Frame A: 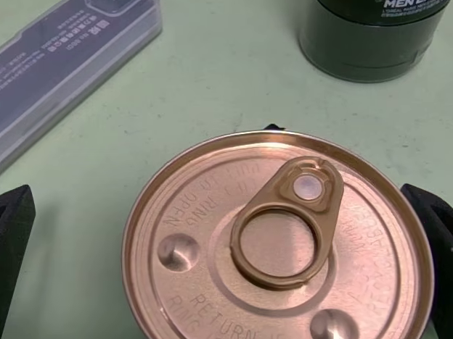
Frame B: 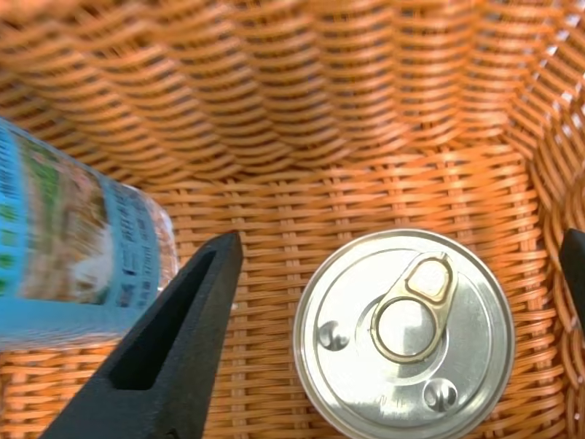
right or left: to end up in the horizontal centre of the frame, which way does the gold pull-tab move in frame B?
Left
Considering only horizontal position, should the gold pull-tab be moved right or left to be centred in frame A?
Left
